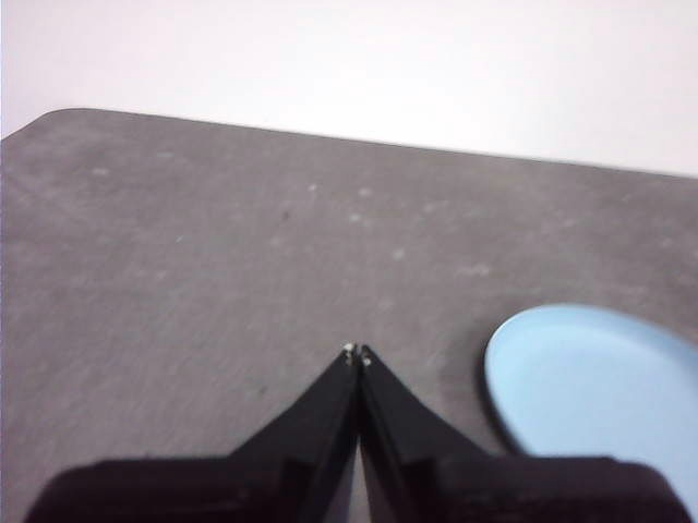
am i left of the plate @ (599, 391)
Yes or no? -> Yes
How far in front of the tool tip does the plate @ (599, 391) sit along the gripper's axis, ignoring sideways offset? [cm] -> 19.9 cm
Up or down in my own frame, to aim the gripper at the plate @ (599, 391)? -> Down
